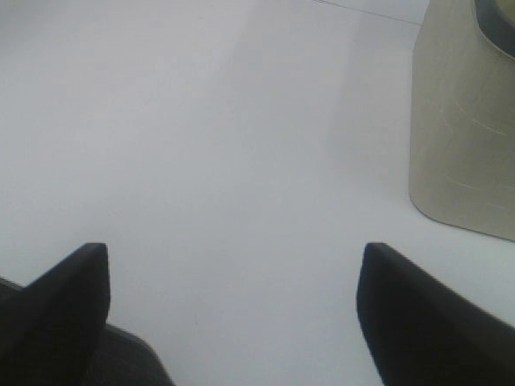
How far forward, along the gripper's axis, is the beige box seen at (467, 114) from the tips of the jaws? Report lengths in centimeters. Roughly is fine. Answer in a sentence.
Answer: The remaining forward travel before the fingers are even with the beige box seen at (467, 114) is 23 centimeters.
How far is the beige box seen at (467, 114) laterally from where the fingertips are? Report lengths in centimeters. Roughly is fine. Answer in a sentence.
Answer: Seen from the wrist camera, the beige box seen at (467, 114) is offset from the fingertips by 19 centimeters right.
